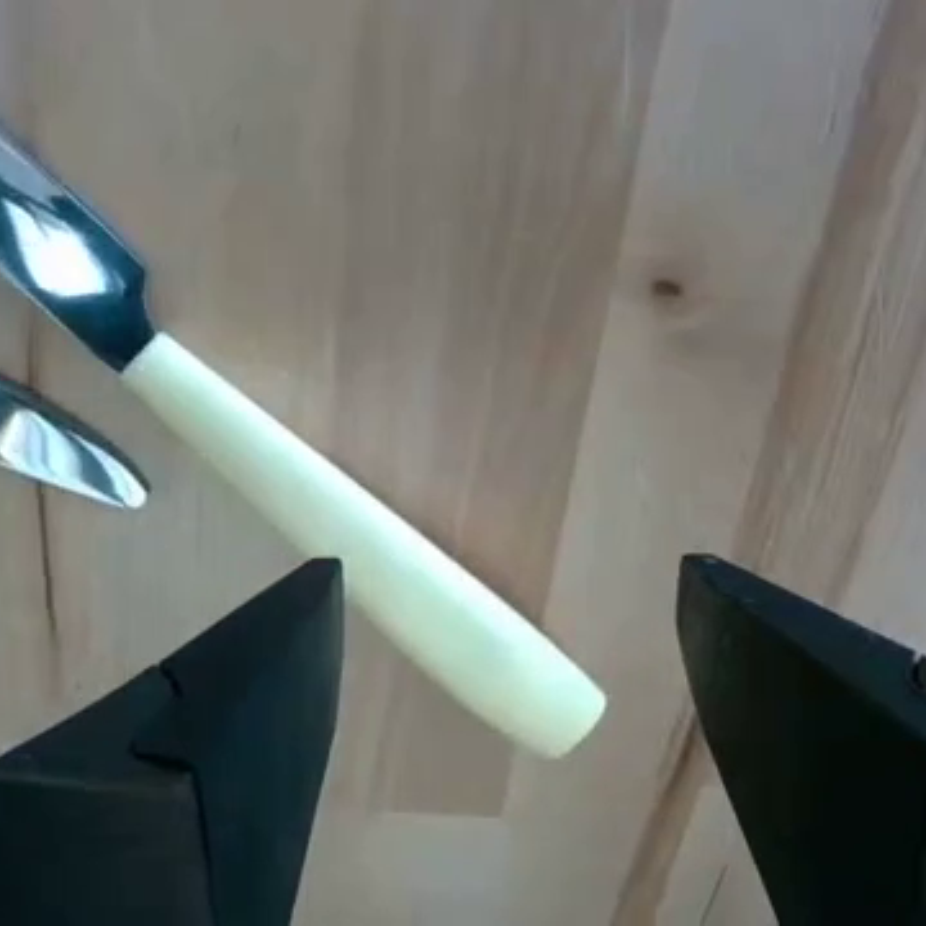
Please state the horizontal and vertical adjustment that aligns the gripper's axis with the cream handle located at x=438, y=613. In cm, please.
To center the cream handle located at x=438, y=613 on the tool axis, the gripper moves 1.2 centimetres to the left and 2.3 centimetres down.
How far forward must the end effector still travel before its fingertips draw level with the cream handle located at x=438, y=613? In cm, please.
Counting only the direction the gripper points, the cream handle located at x=438, y=613 is ahead of the jaw tips by 3.5 centimetres.
